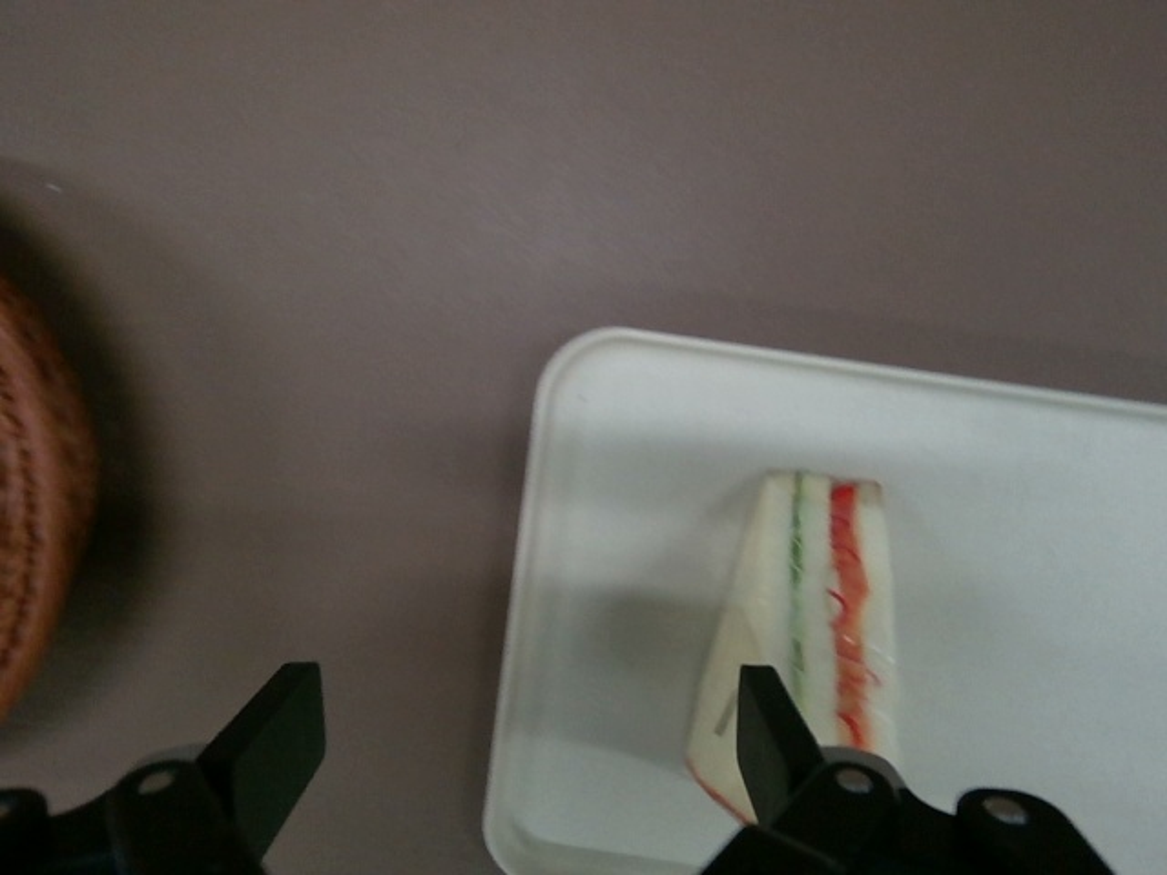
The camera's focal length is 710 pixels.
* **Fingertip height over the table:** 6.0 inches
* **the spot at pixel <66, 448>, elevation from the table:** 2.0 inches
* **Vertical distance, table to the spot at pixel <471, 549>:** 0.0 inches
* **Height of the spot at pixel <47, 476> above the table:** 2.4 inches
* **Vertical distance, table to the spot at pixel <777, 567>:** 1.4 inches
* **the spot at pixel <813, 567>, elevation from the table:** 1.5 inches
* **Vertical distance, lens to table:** 11.9 inches
